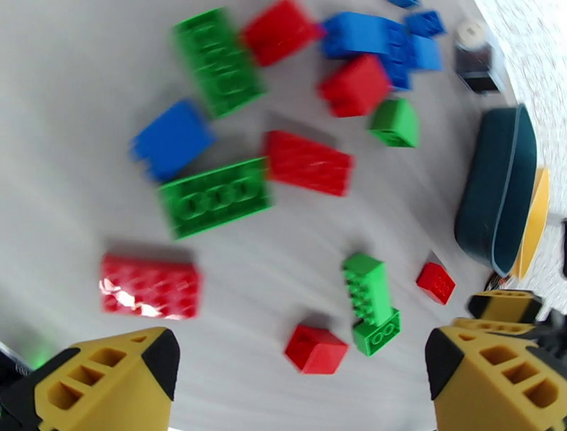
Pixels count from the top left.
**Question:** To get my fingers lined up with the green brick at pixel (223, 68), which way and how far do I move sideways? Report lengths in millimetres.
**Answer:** Left: 42 mm

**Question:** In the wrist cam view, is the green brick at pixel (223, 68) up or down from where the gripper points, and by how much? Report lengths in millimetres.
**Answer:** Up: 86 mm

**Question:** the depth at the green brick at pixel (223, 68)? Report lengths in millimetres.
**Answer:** ~156 mm

